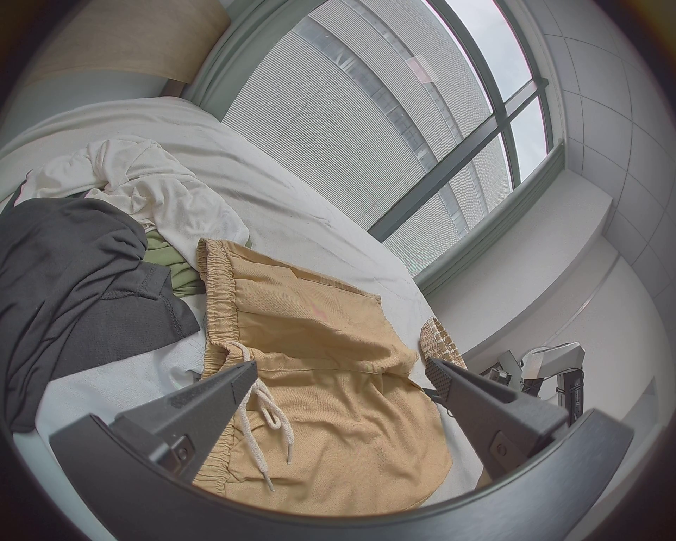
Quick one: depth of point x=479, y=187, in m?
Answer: Approx. 1.31 meters.
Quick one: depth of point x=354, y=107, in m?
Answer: Approx. 0.87 meters.
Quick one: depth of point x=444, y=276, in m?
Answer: Approx. 1.79 meters.
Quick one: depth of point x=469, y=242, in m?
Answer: Approx. 1.55 meters.
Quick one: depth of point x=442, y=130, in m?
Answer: Approx. 1.04 meters.
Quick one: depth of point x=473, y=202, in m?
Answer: Approx. 1.40 meters.
